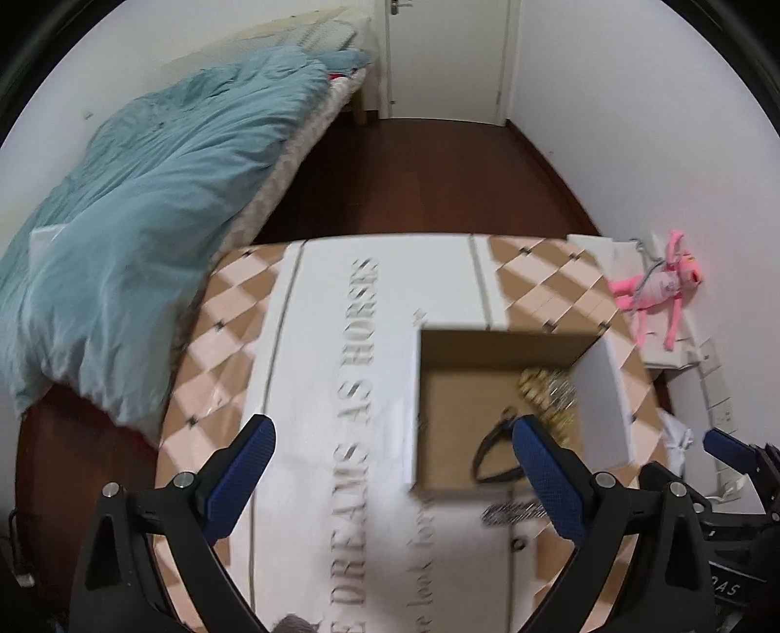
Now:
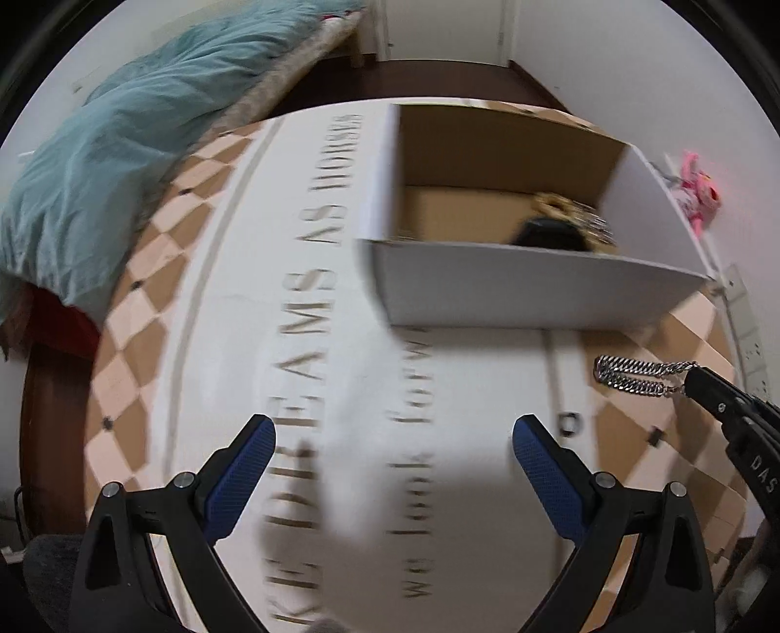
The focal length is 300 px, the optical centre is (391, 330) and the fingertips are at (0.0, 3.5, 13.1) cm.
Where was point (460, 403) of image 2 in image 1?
[450, 534]
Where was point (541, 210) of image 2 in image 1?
[523, 391]
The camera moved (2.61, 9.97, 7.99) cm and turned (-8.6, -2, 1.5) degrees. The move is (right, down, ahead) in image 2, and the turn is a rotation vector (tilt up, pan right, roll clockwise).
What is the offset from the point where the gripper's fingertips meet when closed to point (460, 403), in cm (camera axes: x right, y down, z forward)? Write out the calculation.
Match in image 1: (450, 534)
Lens distortion: too large to triangulate
Depth by eye ~ 14.5 cm
Right of the camera ~ 3.5 cm
Down from the camera ~ 3.7 cm
Offset = (right, down, depth) - fingertips = (3.5, 3.7, 14.5) - (0.0, 3.5, 13.1) = (3.5, 0.2, 1.4) cm
Between the fingers? maybe
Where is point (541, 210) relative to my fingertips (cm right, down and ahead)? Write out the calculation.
Match in image 1: (523, 391)
Lens distortion: too large to triangulate
Depth by eye ~ 18.7 cm
Right of the camera ~ 11.0 cm
Down from the camera ~ -8.8 cm
Offset = (right, down, depth) - fingertips = (11.0, -8.8, 18.7) - (0.0, 3.5, 13.1) = (11.0, -12.3, 5.6) cm
Between the fingers? no
